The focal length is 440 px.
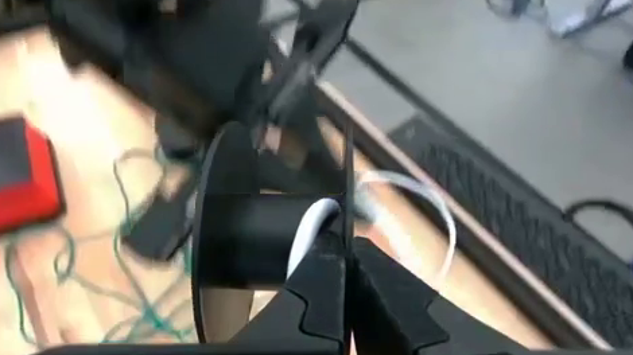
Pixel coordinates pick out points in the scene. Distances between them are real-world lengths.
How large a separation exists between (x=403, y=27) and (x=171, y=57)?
2.044 meters

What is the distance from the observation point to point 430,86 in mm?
1829

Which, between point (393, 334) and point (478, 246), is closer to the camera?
point (393, 334)

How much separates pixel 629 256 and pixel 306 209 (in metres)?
1.634

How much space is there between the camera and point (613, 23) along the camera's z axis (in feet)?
7.598

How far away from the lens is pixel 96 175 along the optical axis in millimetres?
448

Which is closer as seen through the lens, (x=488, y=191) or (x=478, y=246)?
(x=478, y=246)

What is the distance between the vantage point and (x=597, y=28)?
2.261m

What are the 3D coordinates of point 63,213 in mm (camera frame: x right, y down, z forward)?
(-246, 35, 415)

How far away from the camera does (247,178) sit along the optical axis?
0.468 feet

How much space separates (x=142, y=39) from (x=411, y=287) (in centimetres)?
19.1

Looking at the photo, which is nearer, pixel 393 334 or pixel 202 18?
pixel 393 334

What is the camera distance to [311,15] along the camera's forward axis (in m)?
0.243

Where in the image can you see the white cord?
(306,233)

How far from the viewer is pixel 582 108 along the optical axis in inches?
72.86

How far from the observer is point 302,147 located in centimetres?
23.4

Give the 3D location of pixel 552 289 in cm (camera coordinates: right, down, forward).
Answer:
(33.9, 16.1, 62.9)

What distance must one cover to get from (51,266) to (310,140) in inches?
11.57
